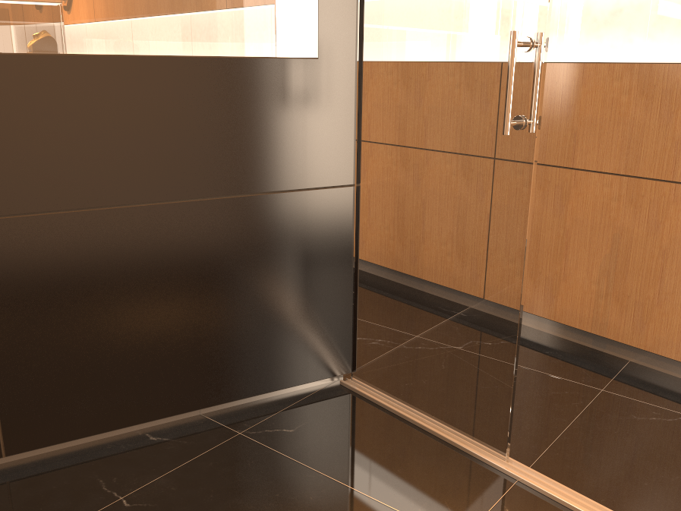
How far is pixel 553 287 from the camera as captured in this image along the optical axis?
11.9ft

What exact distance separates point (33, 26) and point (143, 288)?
0.96 meters

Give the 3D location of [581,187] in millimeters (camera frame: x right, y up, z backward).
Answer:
(1213, 344, -3407)

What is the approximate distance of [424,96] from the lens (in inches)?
98.6

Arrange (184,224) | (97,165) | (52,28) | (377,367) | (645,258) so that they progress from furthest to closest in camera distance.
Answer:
(645,258) > (377,367) > (184,224) > (97,165) > (52,28)

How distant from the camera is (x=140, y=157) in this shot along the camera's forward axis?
7.89 ft

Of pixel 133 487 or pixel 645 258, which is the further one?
pixel 645 258

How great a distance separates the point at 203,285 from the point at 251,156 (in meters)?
0.54

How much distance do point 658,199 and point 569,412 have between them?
108 centimetres

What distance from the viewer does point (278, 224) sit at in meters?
2.75

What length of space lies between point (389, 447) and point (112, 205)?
1383 millimetres

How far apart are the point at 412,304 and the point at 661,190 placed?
133cm

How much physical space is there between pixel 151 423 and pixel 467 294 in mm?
1377

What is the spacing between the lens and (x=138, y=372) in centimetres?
260

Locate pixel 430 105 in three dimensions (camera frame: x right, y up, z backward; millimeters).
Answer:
(332, 552, -2486)

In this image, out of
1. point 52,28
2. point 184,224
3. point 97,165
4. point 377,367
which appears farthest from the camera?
point 377,367

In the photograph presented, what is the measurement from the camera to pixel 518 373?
3.27m

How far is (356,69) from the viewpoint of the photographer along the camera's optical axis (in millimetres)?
2756

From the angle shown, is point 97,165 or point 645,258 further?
point 645,258

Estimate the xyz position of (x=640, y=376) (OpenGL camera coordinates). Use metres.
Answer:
(1.44, -0.59, -3.24)

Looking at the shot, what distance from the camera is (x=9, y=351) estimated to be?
7.68 ft

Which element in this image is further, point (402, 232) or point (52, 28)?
point (402, 232)

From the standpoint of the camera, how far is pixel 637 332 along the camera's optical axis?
3.31 metres
